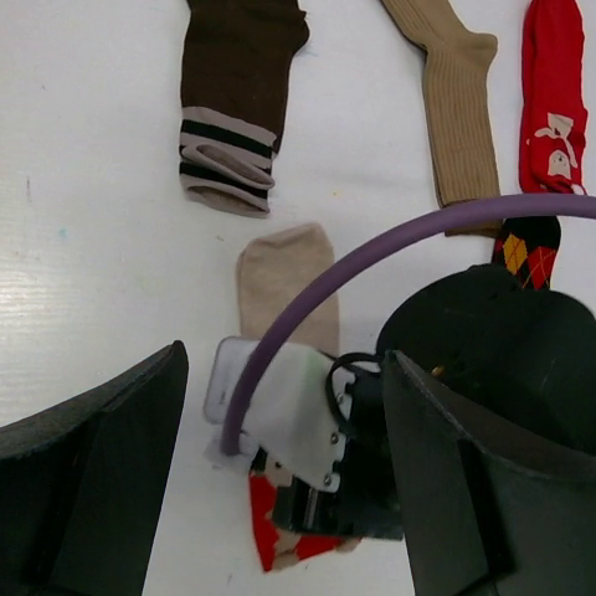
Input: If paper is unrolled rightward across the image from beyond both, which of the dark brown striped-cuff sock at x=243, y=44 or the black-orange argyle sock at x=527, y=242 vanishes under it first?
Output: the dark brown striped-cuff sock
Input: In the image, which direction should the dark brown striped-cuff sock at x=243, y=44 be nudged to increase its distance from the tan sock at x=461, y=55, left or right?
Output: left
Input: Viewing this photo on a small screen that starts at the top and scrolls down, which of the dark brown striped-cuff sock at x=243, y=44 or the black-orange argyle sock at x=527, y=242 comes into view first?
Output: the dark brown striped-cuff sock
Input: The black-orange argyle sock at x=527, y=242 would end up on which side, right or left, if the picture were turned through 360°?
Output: right
